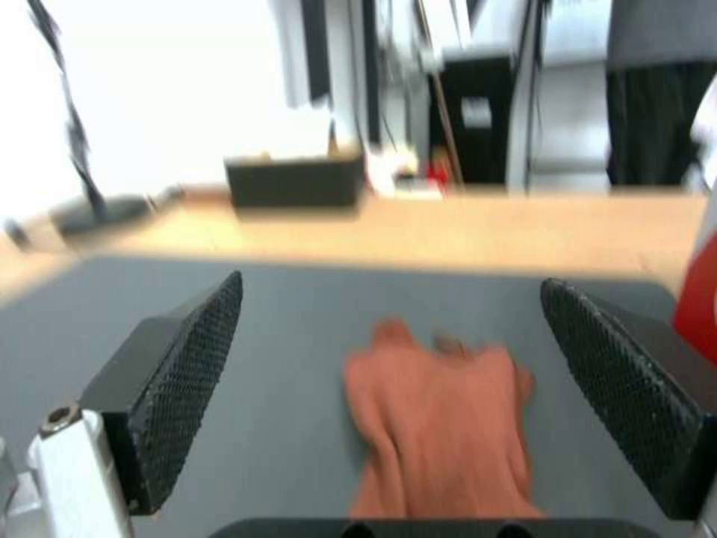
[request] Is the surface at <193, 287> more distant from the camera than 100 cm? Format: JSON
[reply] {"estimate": false}
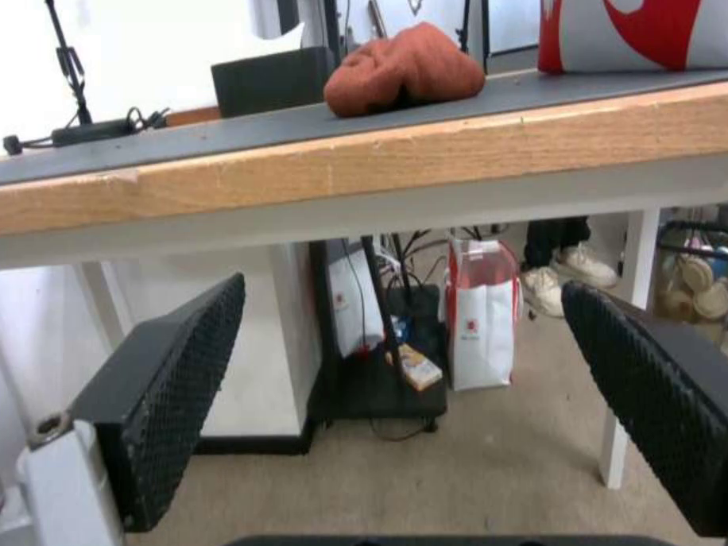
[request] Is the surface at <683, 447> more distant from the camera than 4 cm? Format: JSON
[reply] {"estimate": true}
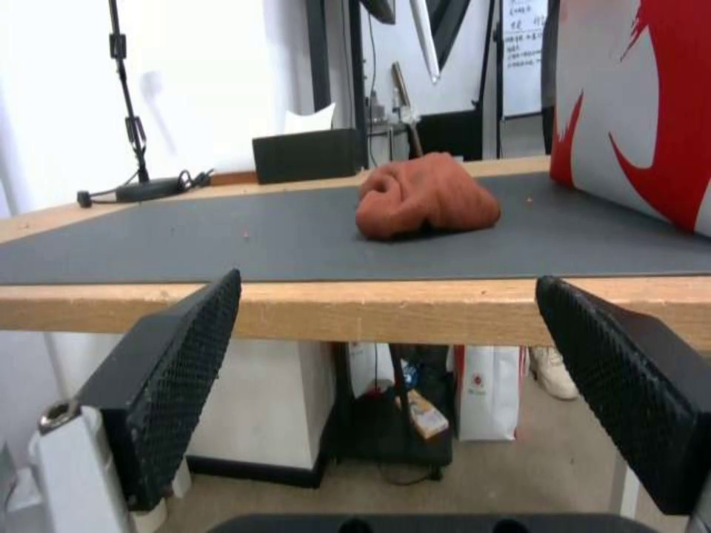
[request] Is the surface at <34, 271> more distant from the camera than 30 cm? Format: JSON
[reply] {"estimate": true}
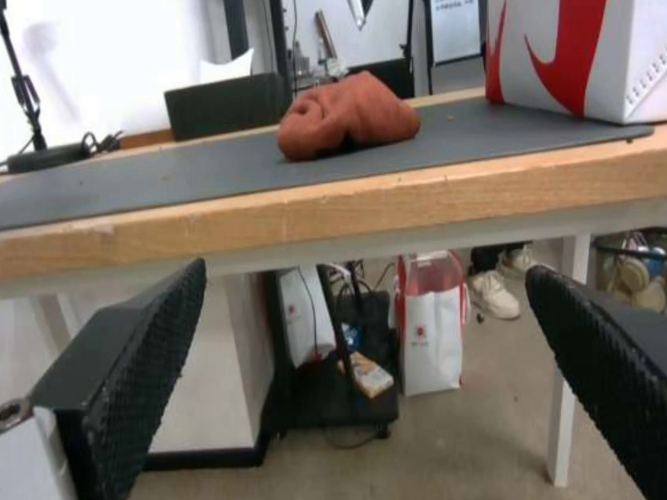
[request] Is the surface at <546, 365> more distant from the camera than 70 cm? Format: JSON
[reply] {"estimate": true}
